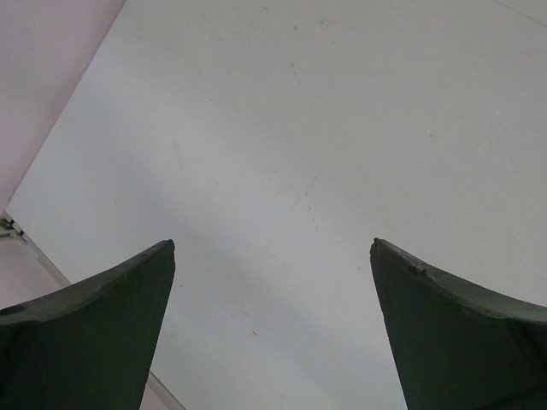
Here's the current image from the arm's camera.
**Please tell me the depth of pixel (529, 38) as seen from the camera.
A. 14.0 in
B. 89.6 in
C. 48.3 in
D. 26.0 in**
A

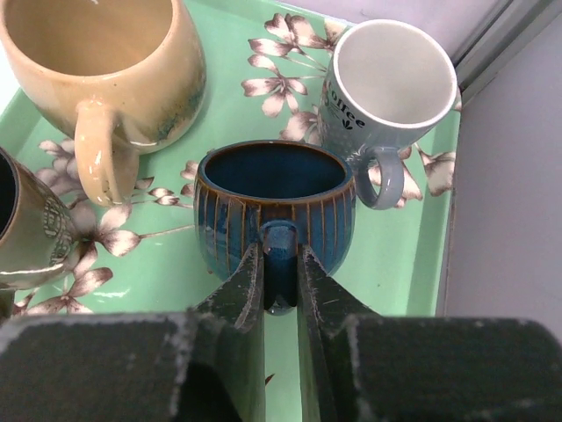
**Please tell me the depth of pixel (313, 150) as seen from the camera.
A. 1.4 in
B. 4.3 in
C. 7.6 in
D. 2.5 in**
C

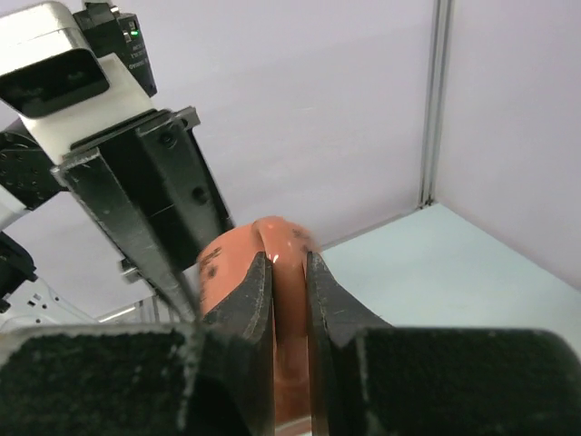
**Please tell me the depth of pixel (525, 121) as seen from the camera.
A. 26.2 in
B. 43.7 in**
A

